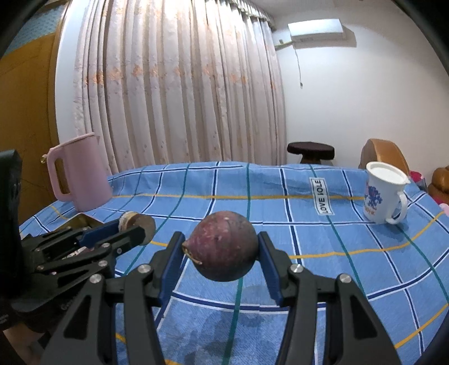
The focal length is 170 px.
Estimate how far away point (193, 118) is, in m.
1.298
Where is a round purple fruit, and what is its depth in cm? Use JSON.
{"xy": [223, 250], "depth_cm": 9.3}
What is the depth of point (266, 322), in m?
0.127
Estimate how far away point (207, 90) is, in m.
1.251
